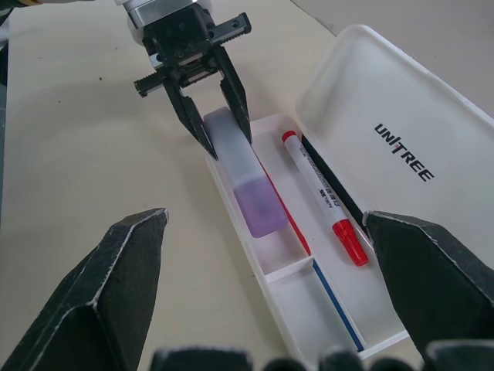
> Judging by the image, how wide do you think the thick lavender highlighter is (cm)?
2.6 centimeters.
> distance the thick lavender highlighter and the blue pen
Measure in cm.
9.7 centimeters.
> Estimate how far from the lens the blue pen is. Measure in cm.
18.8 centimeters.
